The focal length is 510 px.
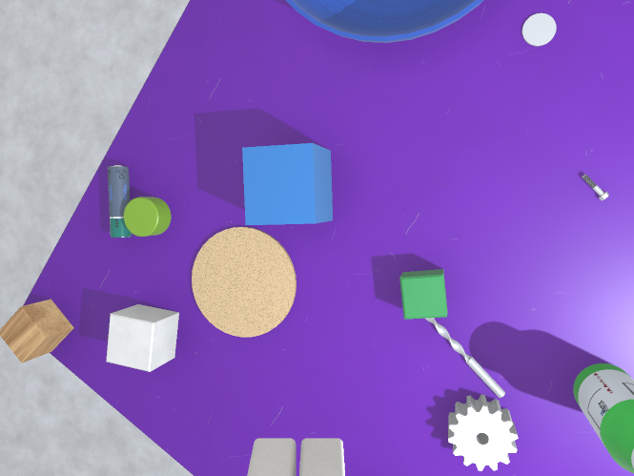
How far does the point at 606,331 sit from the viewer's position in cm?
38.8

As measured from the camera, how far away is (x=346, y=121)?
426mm

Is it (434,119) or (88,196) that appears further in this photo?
(88,196)

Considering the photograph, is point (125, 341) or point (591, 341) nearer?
point (591, 341)

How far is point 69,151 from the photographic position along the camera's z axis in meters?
1.305

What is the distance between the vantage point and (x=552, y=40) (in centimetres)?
38.3

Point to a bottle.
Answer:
(623, 421)

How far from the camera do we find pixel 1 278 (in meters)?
1.386

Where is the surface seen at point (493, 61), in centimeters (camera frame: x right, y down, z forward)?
(13.7, -13.7, 39.4)

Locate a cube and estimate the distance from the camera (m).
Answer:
[423,294], 0.388 m

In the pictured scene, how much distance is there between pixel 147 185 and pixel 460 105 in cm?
28.7

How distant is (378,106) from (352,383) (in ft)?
0.774

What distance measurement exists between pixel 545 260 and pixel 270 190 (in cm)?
22.0

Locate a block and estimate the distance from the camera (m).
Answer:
(287, 184), 0.381 m

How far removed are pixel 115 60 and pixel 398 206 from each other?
42.66 inches

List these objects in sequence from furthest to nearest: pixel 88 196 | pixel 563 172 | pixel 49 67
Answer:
pixel 49 67 → pixel 88 196 → pixel 563 172

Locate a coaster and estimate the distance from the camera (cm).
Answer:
[243,281], 45.5 cm

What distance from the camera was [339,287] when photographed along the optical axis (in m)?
0.438

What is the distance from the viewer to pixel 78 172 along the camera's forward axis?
1302 mm

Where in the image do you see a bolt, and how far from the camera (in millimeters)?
[596, 188], 378 millimeters

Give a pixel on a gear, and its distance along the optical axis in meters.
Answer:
[481,432], 0.393 meters

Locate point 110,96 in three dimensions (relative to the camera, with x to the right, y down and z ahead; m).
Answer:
(-0.511, -0.349, 1.264)

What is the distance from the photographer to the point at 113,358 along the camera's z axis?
17.63 inches
